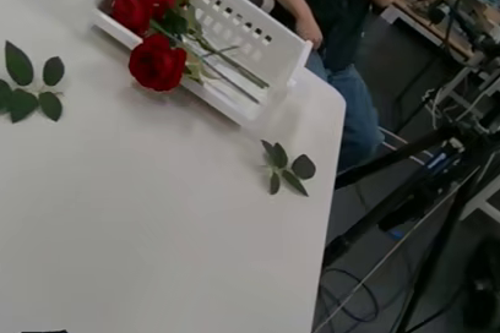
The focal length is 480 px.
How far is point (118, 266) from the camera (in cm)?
50.7
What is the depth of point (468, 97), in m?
4.533
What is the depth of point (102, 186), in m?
0.575
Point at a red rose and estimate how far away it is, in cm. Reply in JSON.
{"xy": [156, 61], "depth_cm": 71.7}
